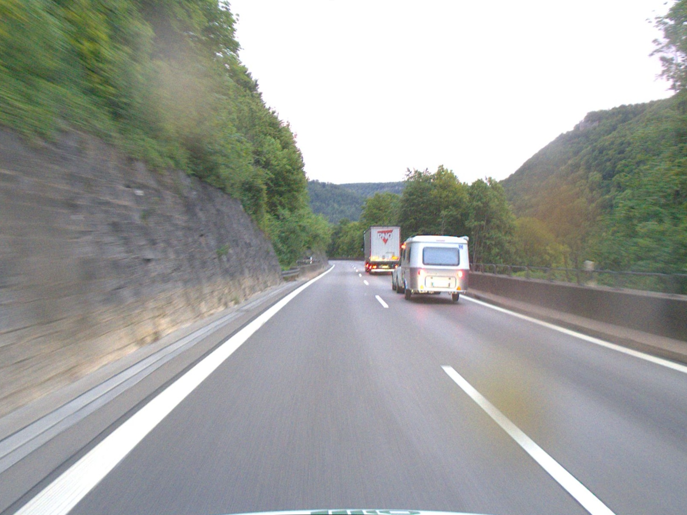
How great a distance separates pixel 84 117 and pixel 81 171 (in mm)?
1439

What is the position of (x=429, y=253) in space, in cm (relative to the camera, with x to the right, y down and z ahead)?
(283, -13, 2290)

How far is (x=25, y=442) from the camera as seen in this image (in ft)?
18.7

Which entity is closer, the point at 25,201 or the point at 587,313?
the point at 25,201

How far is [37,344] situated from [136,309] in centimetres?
401

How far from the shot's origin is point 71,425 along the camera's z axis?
6100mm

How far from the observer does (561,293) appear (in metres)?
19.1

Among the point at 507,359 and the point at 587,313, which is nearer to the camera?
the point at 507,359

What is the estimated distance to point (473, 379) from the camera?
29.3 feet

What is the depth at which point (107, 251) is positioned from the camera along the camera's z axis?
1105cm

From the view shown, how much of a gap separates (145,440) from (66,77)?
8461 mm

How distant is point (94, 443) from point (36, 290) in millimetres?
3036

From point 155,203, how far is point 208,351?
5402 millimetres

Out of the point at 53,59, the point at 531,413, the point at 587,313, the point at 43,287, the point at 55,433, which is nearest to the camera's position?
the point at 55,433

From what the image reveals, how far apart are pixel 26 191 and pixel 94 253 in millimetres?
1866

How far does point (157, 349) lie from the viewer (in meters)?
11.0

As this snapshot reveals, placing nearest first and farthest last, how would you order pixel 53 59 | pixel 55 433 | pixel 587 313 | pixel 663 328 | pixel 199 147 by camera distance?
pixel 55 433 < pixel 53 59 < pixel 663 328 < pixel 587 313 < pixel 199 147

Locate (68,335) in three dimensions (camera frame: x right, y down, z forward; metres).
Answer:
(-3.34, 0.91, 8.37)

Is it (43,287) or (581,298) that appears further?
(581,298)

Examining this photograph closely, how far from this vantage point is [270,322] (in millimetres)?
15905

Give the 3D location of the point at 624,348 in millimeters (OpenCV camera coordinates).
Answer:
(5066, 1573, 12641)

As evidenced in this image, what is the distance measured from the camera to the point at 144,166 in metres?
15.6

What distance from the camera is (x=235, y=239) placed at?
1020 inches
